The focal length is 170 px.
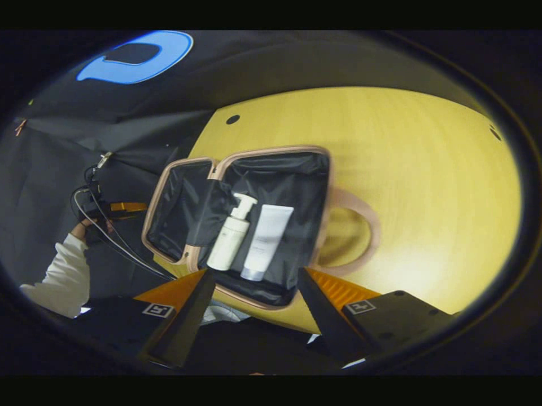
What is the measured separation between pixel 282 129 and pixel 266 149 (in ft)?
0.420

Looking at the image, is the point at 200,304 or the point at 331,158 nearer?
the point at 200,304

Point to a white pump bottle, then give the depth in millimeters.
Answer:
(231, 235), 316 millimeters

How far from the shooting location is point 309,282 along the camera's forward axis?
0.117m

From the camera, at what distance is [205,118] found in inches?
22.40

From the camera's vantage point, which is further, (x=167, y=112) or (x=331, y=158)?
(x=167, y=112)

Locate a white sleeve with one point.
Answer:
(62, 277)

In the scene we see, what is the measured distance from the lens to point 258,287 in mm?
257

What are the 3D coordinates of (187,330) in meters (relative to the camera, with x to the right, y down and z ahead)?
(-0.042, 0.076, 0.056)

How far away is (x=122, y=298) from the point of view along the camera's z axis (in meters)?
0.051

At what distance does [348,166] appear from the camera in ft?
0.939

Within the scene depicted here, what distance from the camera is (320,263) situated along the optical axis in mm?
258

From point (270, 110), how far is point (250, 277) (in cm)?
47.9

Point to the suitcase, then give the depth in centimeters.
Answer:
(272, 151), 29.3 centimeters

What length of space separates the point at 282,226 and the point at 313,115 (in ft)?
1.017

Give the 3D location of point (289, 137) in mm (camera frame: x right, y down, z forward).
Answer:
(46, -170, 364)

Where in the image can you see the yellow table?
[424,170]

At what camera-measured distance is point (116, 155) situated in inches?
18.65

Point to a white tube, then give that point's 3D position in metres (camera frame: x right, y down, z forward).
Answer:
(267, 242), at (-0.006, 0.077, 0.291)

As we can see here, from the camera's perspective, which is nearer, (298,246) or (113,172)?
(298,246)

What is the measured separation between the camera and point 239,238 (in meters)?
0.323

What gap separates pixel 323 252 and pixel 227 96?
23.53 inches
